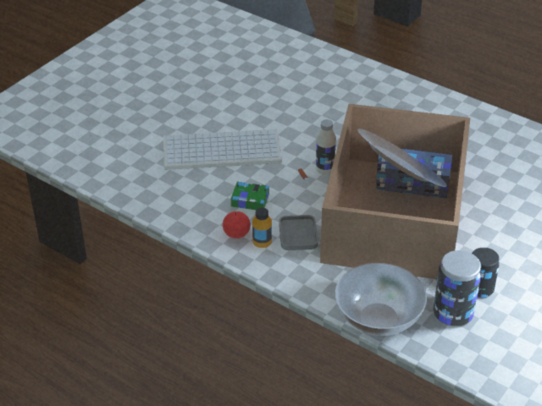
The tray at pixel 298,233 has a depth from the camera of 2.58 metres.
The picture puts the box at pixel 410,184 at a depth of 2.66 metres.
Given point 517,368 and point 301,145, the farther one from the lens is point 301,145.
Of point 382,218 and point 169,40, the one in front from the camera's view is point 382,218.
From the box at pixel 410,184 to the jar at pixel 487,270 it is 0.37 metres.
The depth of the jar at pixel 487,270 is 2.37 metres.
